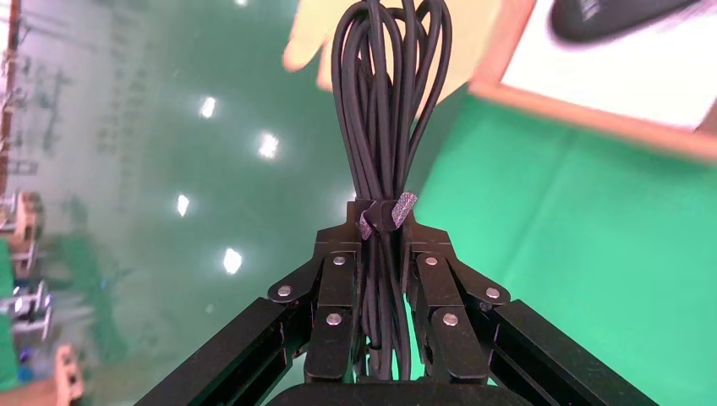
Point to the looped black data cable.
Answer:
(391, 101)

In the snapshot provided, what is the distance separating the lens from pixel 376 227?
0.144 metres
